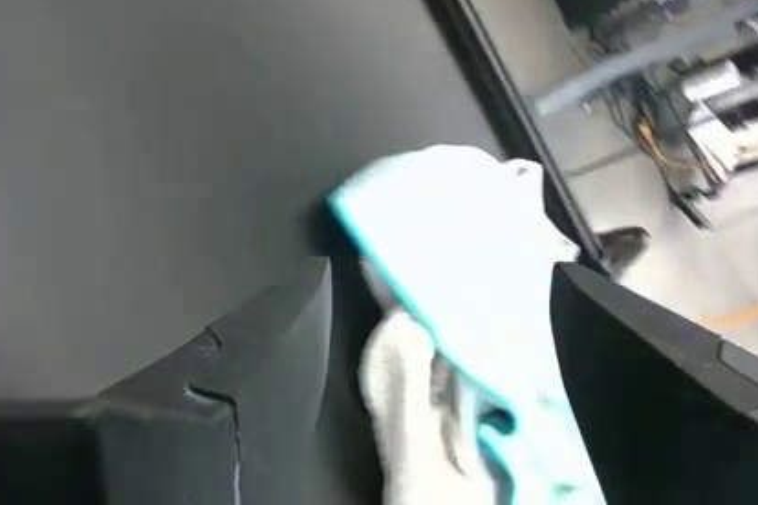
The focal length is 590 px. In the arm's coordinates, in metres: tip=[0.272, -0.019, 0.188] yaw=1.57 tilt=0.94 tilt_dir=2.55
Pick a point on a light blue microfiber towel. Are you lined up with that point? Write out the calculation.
Light blue microfiber towel: at (438, 211)
Where the gripper would land if lowered vertically: (133, 357)
Offset right in the image ≈ 0.152 m
Offset up in the image ≈ 0.090 m
Image right, in the arm's axes = (cos(yaw), sin(yaw)) = (cos(1.57), sin(1.57)) = (0.001, 1.000)
Image up, in the arm's axes = (-sin(yaw), cos(yaw)) = (-1.000, 0.001)
Move = offset right × image right + offset up × image up = 0.152 × (0.001, 1.000) + 0.090 × (-1.000, 0.001) = (-0.090, 0.152) m
Target = tip + move = (0.272, -0.019) + (-0.090, 0.152) = (0.182, 0.133) m
Length of the move = √((-0.090)² + 0.152²) = 0.177 m
Lined up (within 0.02 m)? 0.177 ≥ 0.02, so no
